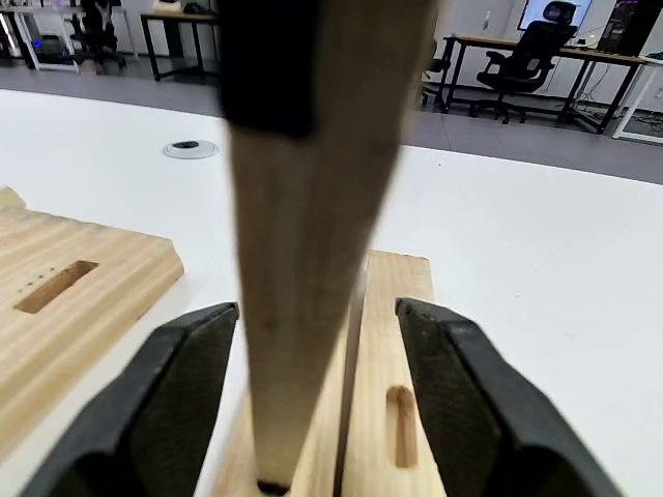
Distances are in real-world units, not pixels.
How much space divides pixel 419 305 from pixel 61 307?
14.1cm

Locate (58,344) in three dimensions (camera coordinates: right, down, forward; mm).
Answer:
(-102, 26, 120)

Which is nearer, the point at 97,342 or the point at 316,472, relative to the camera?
the point at 316,472

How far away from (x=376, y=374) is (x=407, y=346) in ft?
0.114

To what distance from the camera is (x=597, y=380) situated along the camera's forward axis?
0.148m

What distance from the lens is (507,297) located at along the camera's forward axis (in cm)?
18.4

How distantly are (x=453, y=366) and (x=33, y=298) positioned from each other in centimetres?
16.5

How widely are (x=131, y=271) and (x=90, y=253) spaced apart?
2.7cm

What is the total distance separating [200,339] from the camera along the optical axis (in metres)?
0.072

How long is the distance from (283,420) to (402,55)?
0.068 m

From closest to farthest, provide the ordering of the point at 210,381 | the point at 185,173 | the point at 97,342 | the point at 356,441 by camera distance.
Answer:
1. the point at 210,381
2. the point at 356,441
3. the point at 97,342
4. the point at 185,173

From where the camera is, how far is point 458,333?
6.8 centimetres

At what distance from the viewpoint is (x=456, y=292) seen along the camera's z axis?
7.23 inches

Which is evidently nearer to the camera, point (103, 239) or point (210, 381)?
point (210, 381)

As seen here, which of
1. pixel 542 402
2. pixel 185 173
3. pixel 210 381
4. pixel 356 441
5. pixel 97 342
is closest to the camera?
pixel 542 402

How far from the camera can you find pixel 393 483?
0.310 ft

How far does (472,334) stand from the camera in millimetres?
68

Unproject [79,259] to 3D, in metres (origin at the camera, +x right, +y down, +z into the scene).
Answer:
(-0.118, -0.008, 0.151)

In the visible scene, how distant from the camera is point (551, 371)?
15.1 cm

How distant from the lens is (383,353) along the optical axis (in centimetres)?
12.6

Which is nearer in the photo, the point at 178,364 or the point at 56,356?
the point at 178,364

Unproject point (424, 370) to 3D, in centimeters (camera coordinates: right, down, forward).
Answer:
(2.4, 2.3, 7.8)
